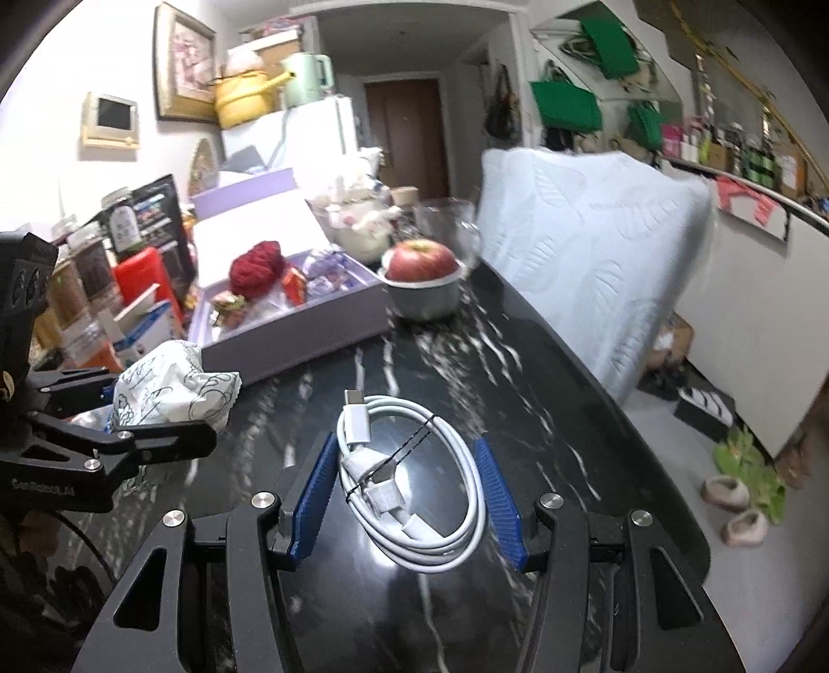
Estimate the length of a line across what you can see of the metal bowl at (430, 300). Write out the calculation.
Physical size ~ 7.7 cm
Edge pixels: (388, 295), (459, 290)
Size in the image = sqrt((459 - 388)**2 + (295 - 290)**2) = 71 px
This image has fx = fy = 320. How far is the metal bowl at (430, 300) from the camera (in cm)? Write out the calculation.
Distance = focal length * physical size / size in the image = 320 * 7.7 / 71 = 34.7 cm
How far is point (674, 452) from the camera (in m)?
0.857
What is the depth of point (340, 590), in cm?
14.0
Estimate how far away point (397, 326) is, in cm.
36.1
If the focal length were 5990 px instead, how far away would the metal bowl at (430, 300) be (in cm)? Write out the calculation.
Distance = focal length * physical size / size in the image = 5990 * 7.7 / 71 = 649.6 cm
